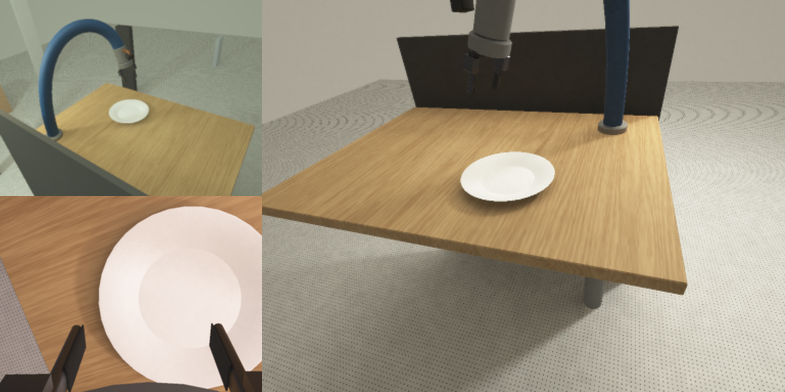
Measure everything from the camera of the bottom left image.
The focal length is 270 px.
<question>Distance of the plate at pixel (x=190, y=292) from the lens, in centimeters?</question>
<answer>34.1 centimeters</answer>
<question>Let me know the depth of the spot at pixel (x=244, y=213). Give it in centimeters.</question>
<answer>31.7 centimeters</answer>
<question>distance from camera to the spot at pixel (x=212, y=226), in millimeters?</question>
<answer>313 millimeters</answer>
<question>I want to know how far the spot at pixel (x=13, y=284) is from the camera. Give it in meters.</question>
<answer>0.392 meters</answer>
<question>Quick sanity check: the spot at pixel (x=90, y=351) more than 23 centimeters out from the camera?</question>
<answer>yes</answer>
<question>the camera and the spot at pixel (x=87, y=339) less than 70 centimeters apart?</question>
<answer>yes</answer>
